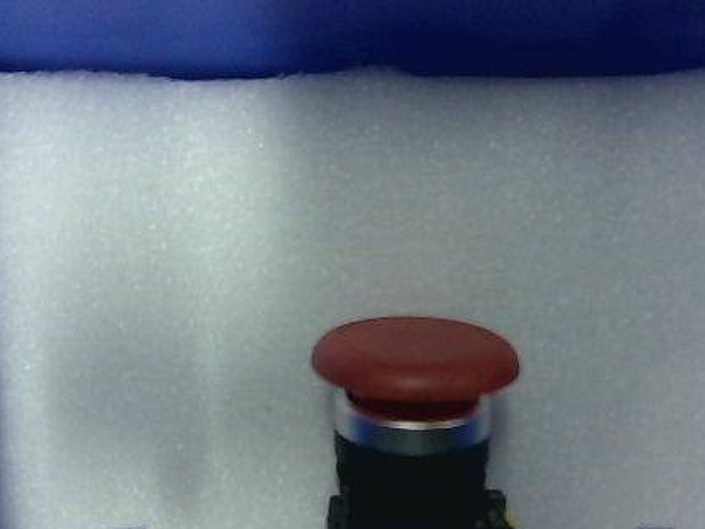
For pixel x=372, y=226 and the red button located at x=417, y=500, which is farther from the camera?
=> Pixel x=372, y=226
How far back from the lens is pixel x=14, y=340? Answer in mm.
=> 165 mm
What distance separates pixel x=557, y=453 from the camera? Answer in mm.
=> 173 mm
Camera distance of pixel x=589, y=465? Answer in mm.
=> 173 mm
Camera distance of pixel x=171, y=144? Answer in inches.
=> 6.4 in
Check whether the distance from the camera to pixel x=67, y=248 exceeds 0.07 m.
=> Yes
